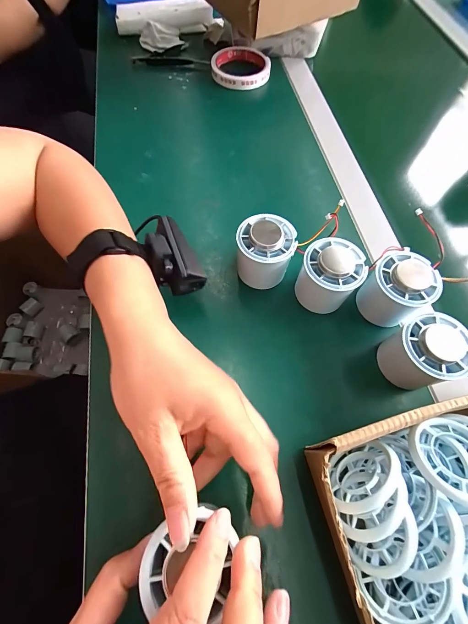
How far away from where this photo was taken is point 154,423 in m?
0.170

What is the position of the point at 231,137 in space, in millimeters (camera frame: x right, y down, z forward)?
(-4, -236, 400)

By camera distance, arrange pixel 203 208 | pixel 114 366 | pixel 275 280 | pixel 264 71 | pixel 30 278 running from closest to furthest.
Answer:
pixel 114 366 → pixel 275 280 → pixel 203 208 → pixel 264 71 → pixel 30 278

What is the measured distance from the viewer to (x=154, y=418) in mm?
171

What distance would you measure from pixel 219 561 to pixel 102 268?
19.4 centimetres

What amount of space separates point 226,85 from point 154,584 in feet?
1.887

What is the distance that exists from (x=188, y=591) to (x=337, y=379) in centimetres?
18.3

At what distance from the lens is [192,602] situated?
0.137 metres

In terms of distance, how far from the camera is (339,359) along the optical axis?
0.896 feet

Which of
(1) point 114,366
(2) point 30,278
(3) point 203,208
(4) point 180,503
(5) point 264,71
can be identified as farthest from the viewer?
(2) point 30,278

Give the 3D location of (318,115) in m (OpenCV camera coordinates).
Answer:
(0.166, -0.385, 0.579)

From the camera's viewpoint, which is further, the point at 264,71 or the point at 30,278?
the point at 30,278

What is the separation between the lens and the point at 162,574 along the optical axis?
163 mm

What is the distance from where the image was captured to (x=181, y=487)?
164 mm

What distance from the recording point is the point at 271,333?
0.944 ft

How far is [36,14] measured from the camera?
49.2 cm

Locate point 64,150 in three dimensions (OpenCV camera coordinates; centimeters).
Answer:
(-16.3, -15.5, 28.4)

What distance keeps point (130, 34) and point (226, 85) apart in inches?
7.89

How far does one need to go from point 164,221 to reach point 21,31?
21.56 inches

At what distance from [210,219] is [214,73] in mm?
282

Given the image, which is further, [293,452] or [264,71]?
[264,71]

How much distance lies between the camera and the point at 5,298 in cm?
98.6

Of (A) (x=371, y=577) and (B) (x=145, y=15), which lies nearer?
(A) (x=371, y=577)
